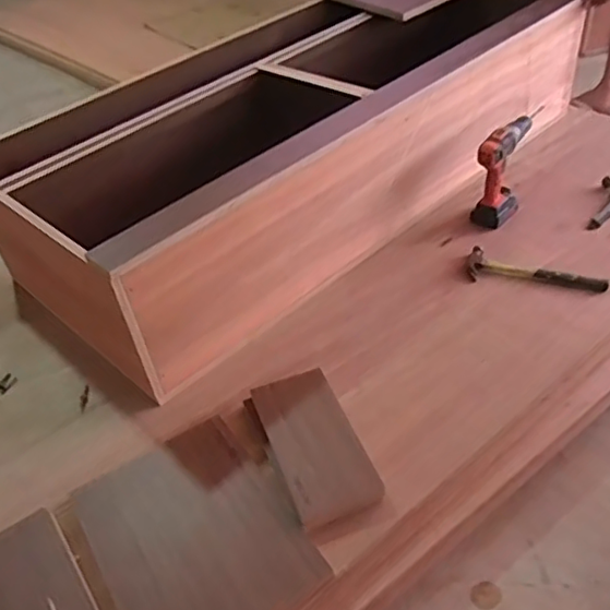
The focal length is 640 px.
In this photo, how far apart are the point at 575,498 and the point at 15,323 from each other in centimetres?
122.8

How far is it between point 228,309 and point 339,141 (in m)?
0.41

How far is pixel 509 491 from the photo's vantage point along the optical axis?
111.3 cm

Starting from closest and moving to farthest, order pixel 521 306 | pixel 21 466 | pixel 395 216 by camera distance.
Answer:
pixel 21 466 → pixel 521 306 → pixel 395 216

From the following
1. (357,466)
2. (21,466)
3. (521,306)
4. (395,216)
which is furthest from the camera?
(395,216)

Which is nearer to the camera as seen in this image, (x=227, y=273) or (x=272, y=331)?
(x=227, y=273)

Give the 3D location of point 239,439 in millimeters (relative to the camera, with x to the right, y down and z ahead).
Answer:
(-118, 242, 1126)

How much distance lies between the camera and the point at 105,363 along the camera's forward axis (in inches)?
51.52

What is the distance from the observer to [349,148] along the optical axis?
1339mm

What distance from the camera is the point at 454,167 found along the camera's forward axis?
5.446 ft

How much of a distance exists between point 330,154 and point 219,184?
0.28 metres

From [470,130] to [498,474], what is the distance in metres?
0.93

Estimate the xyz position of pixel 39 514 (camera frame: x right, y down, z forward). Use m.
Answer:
(-0.452, 0.357, 1.046)

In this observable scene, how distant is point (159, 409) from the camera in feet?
3.95

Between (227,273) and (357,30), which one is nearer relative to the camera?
(227,273)

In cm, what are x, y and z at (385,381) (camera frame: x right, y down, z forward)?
(15.2, 14.6, 120.0)

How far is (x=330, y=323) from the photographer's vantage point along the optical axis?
1.38 meters

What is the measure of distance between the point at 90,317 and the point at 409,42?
1.21m

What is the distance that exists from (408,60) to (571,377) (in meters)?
1.06

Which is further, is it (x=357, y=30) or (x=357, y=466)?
(x=357, y=30)

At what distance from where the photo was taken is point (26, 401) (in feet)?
4.17

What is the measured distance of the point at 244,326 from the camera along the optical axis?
4.275 ft

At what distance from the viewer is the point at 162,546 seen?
98.3 centimetres
